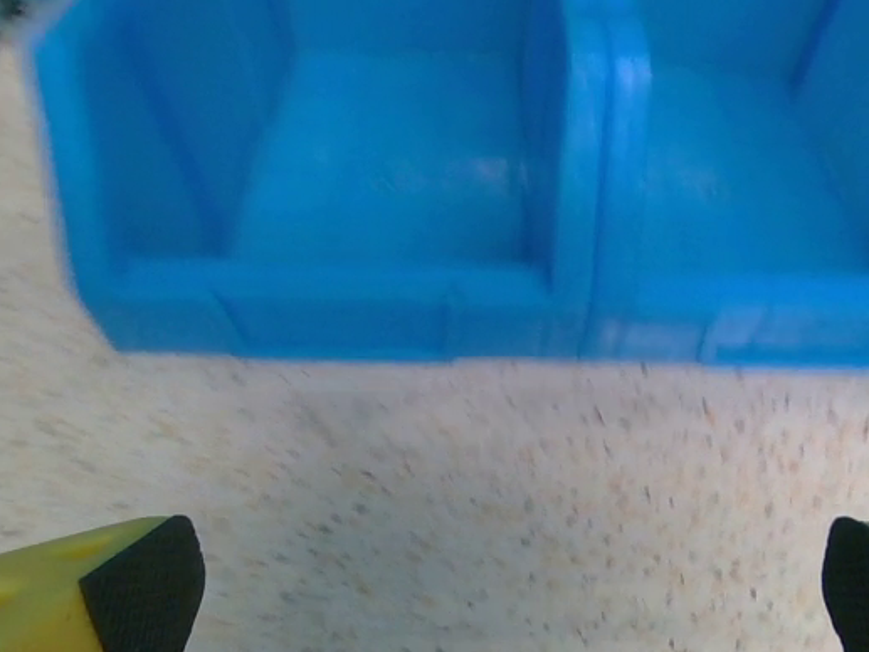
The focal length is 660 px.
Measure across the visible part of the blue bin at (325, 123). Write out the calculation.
True size ≈ 14.9 cm
Edge pixels: (46, 136), (600, 136)
Apparent size = 600 − 46 = 554 px
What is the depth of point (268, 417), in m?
0.227
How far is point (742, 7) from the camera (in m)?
0.347
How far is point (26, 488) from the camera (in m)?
0.207
